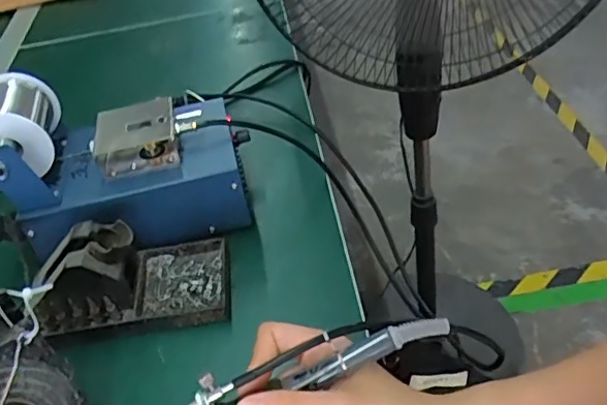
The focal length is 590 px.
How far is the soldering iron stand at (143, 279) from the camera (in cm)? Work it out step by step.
Edge pixels: (32, 281), (229, 267)
Real size: about 15.0 cm
Size in the image = sqrt((229 - 32)^2 + (281 - 267)^2) = 197 px
Distance from the camera = focal length * real size / size in the image = 590 * 15.0 / 197 = 44.9 cm
